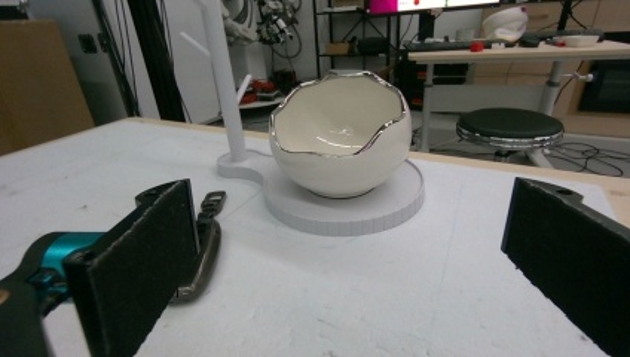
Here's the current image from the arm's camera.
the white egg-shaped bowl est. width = 0.12 m
